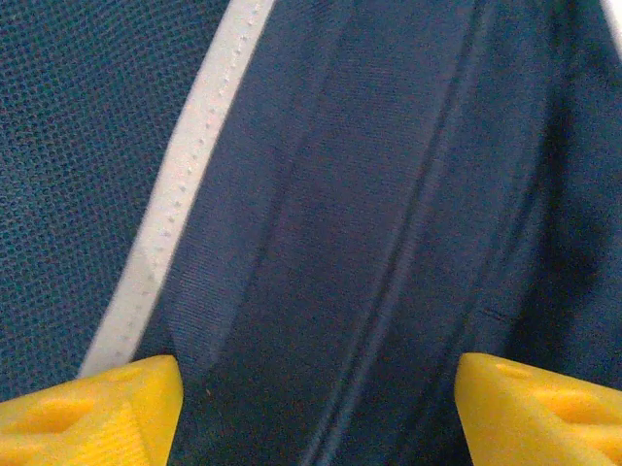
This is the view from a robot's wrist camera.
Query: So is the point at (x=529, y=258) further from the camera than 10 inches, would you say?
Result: No
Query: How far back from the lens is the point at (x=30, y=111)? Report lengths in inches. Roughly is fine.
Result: About 4 inches
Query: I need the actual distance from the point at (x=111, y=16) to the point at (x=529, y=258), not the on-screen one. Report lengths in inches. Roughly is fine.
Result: About 5 inches
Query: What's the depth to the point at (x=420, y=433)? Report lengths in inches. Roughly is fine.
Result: About 4 inches
